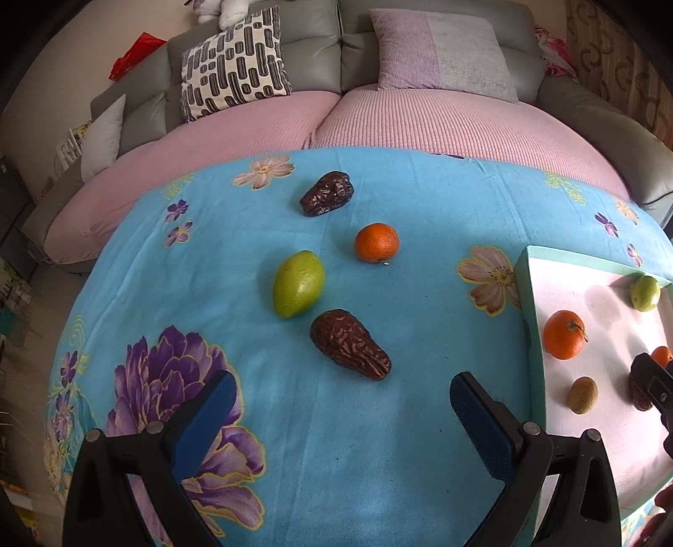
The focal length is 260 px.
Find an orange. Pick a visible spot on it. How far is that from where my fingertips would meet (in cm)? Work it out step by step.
Where the fingertips would meet: pixel (340, 364), depth ≈ 13.1 cm
Orange: pixel (377, 242), depth ≈ 18.9 cm
Forward = object depth - fingertip depth = 18.9 - 13.1 = 5.8 cm
Right of the fingertips ≈ 2.7 cm
Down from the fingertips ≈ -7.6 cm
Total distance = √(forward² + right² + down²) = √(5.8² + 2.7² + (-7.6)²) = 9.9 cm
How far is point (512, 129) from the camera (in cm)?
33.4
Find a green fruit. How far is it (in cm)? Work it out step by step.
Position in the image: (300, 276)
Edges: (296, 315), (301, 251)
Size in pixels = √((301 - 296)² + (315 - 251)²) = 64 px
Actual size ≈ 4.7 cm
Distance from the camera = focal length × actual size / size in pixels = 260 × 4.7 / 64 = 19.1 cm
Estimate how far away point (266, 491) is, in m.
0.12
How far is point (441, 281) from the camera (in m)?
0.19
